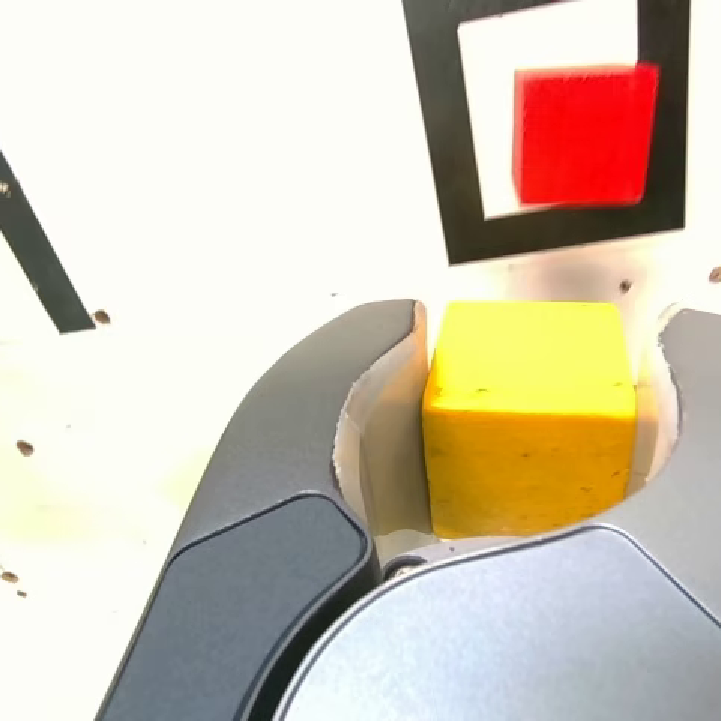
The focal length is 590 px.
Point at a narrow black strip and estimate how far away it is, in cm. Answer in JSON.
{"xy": [38, 269], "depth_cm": 26.2}
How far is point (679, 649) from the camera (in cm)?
5.1
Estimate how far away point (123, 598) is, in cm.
37.7
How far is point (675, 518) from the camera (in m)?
0.062
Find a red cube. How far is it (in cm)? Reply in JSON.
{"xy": [583, 119], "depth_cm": 18.2}
